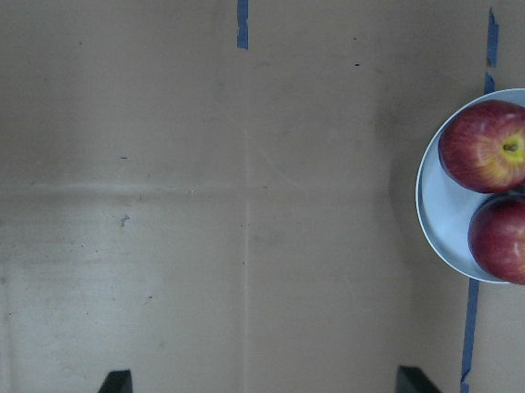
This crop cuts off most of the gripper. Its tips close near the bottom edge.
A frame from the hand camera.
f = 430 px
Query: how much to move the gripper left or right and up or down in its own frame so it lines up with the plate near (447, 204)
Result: 20 cm to the right and 5 cm up
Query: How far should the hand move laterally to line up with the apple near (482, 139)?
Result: 19 cm to the right
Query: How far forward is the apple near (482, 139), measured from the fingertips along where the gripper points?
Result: 20 cm
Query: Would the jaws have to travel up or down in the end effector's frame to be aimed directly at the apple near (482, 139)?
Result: up
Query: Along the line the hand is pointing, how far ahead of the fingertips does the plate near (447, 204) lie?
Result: 26 cm
